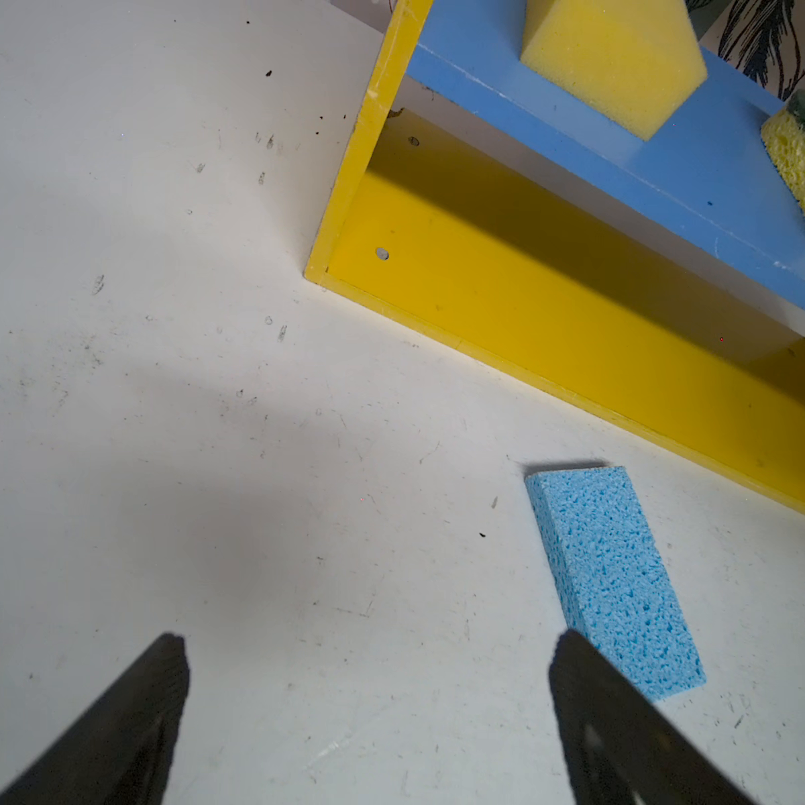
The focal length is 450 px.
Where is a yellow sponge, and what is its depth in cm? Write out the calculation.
Location: (617, 51)
Edge pixels: (533, 69), (706, 69)
Size in pixels = 706 - 533 = 173 px
Real size ~ 7.0 cm
Distance from the camera = focal length * real size / size in pixels = 450 * 7.0 / 173 = 18.2 cm
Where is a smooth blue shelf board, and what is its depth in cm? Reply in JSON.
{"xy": [698, 180], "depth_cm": 21.5}
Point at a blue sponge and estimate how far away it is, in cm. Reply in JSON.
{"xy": [617, 594], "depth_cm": 26.1}
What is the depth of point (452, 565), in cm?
24.7
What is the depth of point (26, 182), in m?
0.251
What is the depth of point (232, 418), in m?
0.237
